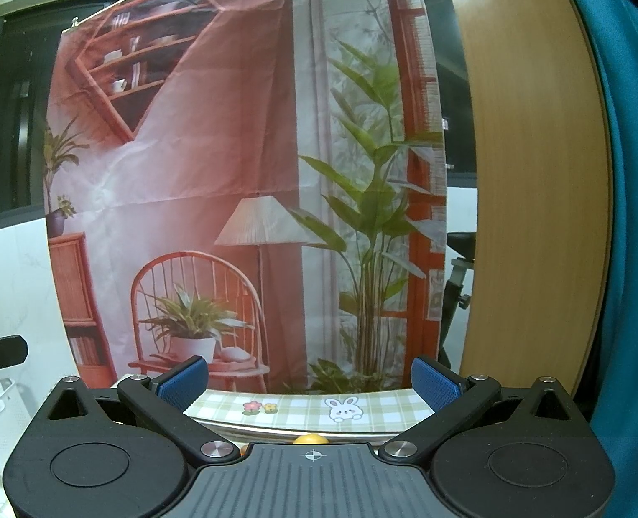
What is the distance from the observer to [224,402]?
0.62m

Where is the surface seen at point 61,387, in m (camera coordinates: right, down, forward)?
(-0.078, 0.037, 0.064)

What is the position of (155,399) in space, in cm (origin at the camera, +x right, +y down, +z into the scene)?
(-4.5, 3.8, 7.1)

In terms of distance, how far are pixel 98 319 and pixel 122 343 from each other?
0.366ft

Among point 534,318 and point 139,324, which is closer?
point 534,318

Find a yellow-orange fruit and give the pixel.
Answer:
[310,438]

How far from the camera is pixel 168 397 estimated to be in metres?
0.09

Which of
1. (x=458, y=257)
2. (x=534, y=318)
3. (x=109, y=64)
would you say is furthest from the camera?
(x=458, y=257)

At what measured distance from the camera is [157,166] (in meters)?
0.73

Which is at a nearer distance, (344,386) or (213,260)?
(213,260)

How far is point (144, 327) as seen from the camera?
31.79 inches

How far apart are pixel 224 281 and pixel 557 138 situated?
837 mm

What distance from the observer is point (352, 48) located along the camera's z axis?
2.266 ft

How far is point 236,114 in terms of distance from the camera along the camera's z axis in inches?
28.01

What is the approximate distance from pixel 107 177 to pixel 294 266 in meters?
0.60

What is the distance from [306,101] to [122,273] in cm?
68.8

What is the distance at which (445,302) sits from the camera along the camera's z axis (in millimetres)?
1041

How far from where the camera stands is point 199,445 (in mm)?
54
